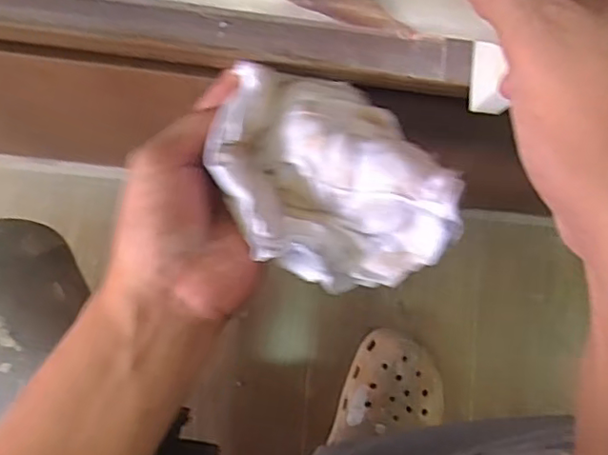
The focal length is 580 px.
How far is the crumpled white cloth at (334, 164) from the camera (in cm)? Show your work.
Opposite edges: (210, 128), (459, 237)
Actual span ~ 14.5 cm
Span in pixels = sqrt((459 - 210)**2 + (237 - 128)**2) = 272 px
Distance from the camera = focal length * actual span / span in pixels = 580 * 14.5 / 272 = 30.9 cm
